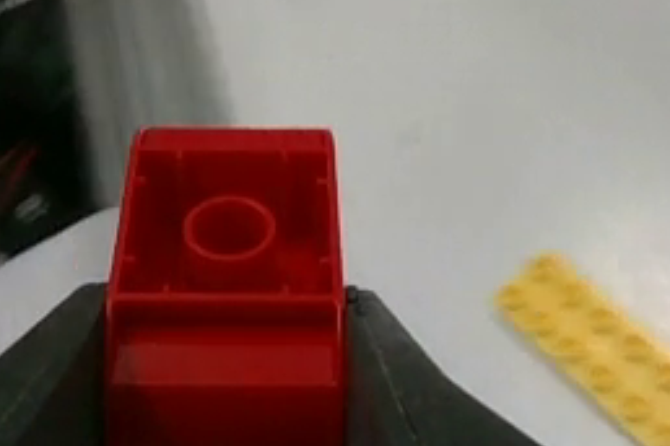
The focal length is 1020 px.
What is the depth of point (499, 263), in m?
0.420
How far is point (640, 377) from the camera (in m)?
0.361
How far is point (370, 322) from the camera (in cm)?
12.5
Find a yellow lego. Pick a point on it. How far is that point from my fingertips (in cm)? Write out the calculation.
Where the fingertips would meet: at (226, 310), depth: about 14.9 cm
Yellow lego: at (650, 392), depth: about 35.6 cm
Ahead = object depth - fingertip depth = 35.6 - 14.9 = 20.7 cm
Right of the fingertips: about 14.0 cm
Down from the fingertips: about 5.6 cm
Straight-line distance = sqrt(ahead^2 + right^2 + down^2) = sqrt(20.7^2 + 14.0^2 + 5.6^2) = 25.6 cm
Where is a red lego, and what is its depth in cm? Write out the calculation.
Pixel: (224, 302)
Edge pixels: (107, 305), (344, 305)
Apparent size = 344 - 107 = 237 px
Actual size: about 3.1 cm
Distance = focal length * actual size / apparent size = 1020 * 3.1 / 237 = 13.3 cm
